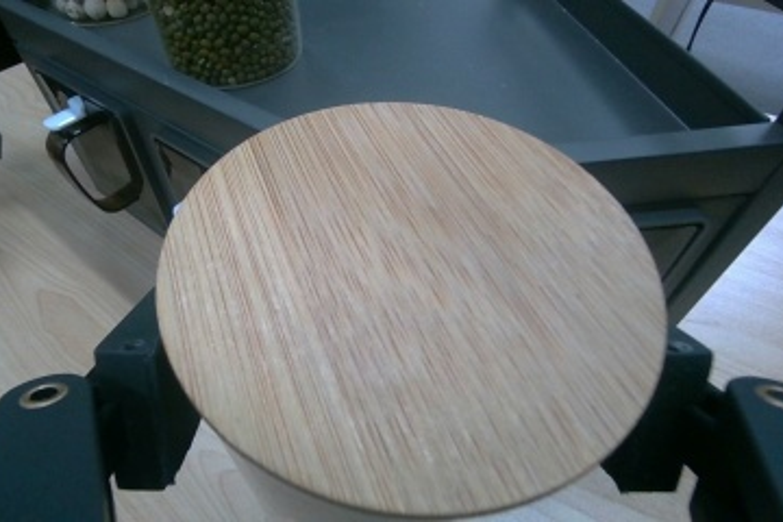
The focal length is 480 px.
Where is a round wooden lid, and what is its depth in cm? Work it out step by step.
Location: (409, 305)
Opposite edges: (157, 308), (664, 308)
Size in the image = 664 - 157 = 507 px
Physical size ≈ 7.2 cm
Distance from the camera = focal length × physical size / size in the image = 480 × 7.2 / 507 = 6.8 cm
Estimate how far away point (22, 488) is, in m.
0.055
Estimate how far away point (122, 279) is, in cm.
29.6
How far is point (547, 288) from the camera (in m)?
0.068
